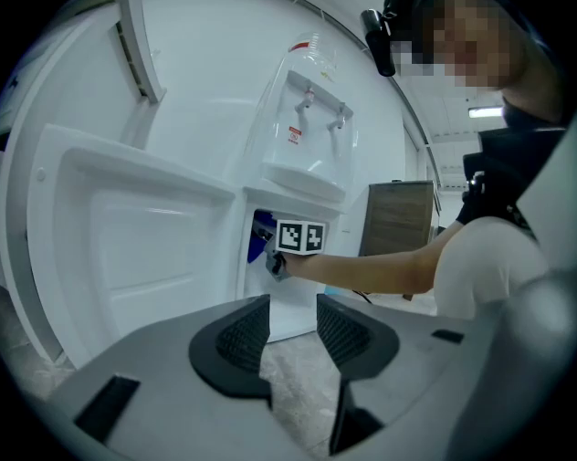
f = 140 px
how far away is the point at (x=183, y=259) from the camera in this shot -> 7.8 inches
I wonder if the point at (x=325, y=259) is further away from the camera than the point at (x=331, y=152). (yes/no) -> no
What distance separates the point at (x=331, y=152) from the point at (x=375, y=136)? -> 42.2 inches
